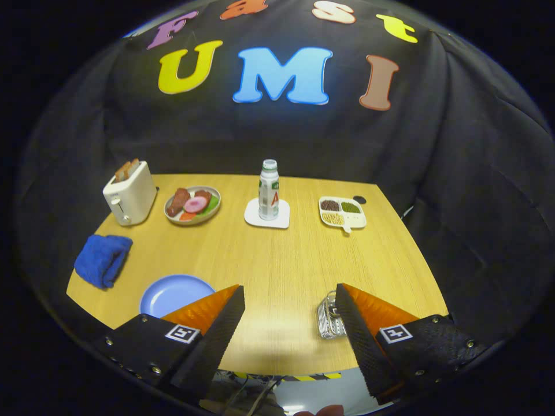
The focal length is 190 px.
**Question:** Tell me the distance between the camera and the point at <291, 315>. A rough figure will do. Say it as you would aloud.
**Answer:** thirty centimetres

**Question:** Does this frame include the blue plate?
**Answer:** yes

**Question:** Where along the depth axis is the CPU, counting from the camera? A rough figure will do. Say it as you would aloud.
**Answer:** not in this picture

